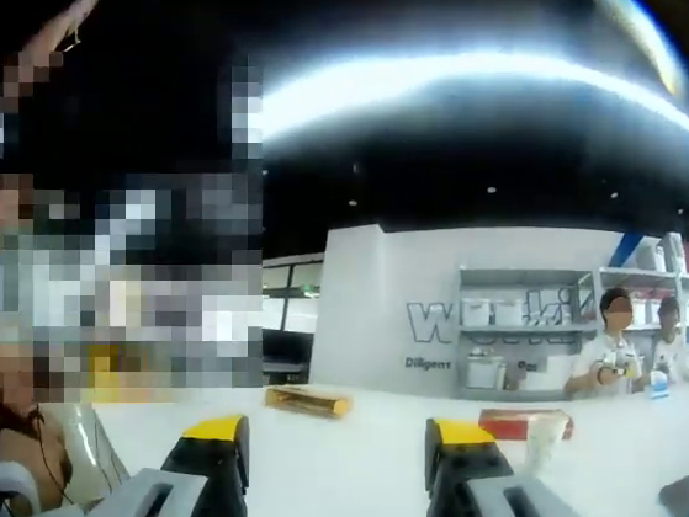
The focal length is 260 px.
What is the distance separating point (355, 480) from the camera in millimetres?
245

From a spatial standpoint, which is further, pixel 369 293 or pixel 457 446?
pixel 369 293

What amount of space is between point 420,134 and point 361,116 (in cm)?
55.0

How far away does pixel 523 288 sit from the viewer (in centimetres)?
238.0

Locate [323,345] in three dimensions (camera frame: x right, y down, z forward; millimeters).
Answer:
(-244, 1014, 2925)

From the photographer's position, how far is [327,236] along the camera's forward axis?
12.516 ft

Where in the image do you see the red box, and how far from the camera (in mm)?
[523, 424], 376 mm

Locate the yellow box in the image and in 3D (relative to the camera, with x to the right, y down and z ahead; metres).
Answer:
(308, 400), at (-0.094, 0.373, 0.610)

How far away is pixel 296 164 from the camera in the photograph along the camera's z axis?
2.670 metres

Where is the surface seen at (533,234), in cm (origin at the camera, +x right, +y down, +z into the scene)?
(226.3, -38.2, 255.5)

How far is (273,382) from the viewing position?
2.520m

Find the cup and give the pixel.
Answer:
(544, 441)

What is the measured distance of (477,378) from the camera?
1.802m

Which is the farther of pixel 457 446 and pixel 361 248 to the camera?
pixel 361 248

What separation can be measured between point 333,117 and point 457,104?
1074 millimetres

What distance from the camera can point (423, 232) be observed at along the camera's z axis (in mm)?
3166

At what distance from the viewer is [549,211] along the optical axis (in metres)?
2.317

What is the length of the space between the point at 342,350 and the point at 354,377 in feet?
1.122

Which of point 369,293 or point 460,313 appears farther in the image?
point 369,293

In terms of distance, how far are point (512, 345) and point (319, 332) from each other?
7.256ft
